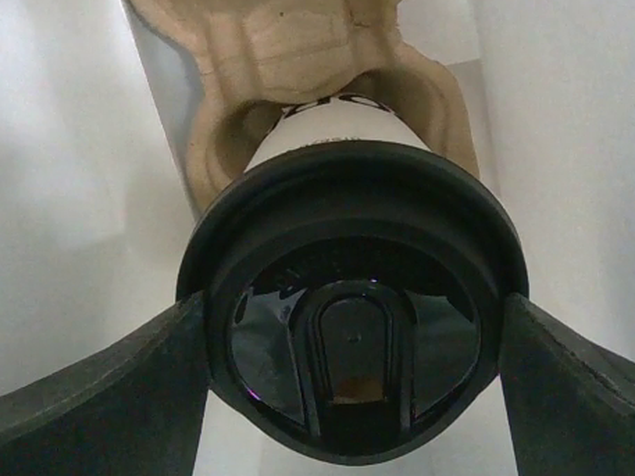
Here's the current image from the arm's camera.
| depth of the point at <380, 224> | 12.9 centimetres |
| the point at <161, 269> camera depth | 24.4 centimetres |
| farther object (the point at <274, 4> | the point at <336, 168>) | the point at <274, 4> |
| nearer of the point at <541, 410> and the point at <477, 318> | the point at <541, 410> |
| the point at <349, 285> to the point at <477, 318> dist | 3.0 centimetres |
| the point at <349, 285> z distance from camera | 13.4 centimetres |
